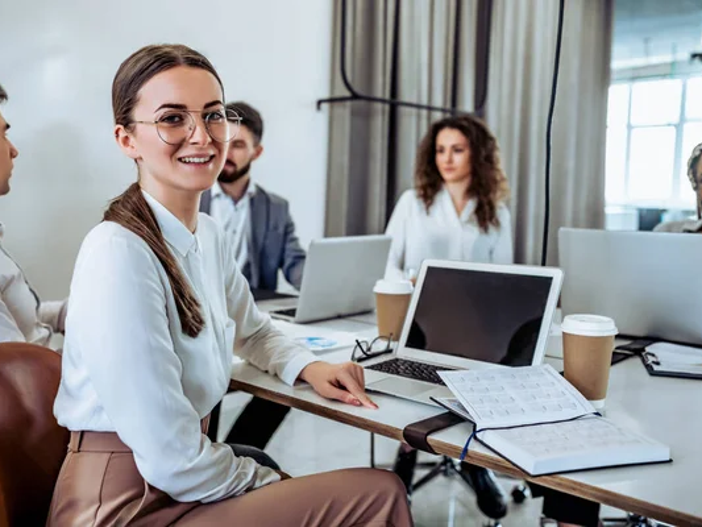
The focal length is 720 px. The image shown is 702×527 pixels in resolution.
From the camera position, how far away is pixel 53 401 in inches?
47.4

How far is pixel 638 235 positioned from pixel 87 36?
2169 millimetres

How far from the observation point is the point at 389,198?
13.0ft

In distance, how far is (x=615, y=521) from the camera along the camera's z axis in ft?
6.92

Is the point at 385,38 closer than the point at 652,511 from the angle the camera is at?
No

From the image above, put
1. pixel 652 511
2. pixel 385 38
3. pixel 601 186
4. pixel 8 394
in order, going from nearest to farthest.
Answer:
pixel 652 511
pixel 8 394
pixel 601 186
pixel 385 38

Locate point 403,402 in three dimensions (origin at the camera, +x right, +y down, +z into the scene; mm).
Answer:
(92, 242, 1247)

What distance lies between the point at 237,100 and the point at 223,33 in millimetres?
305

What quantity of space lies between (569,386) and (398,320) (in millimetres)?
563

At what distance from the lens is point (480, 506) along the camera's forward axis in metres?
2.21

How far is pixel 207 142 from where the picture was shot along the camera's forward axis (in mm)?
1204

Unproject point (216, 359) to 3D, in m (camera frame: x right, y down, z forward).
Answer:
(-0.23, 0.16, 1.22)

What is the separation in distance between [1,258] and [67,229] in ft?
4.22

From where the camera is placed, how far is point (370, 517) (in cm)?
110

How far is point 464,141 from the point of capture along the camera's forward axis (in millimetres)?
2865

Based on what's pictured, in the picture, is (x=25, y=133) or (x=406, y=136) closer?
(x=25, y=133)

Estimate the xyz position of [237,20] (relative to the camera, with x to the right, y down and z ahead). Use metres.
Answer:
(-0.53, -1.13, 3.32)

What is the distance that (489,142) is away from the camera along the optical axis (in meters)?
2.92

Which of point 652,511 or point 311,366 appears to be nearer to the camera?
point 652,511

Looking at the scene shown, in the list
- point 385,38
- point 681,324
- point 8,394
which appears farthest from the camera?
point 385,38

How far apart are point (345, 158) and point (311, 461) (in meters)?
1.70

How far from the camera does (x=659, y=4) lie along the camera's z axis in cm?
274

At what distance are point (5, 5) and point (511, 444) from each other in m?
2.40
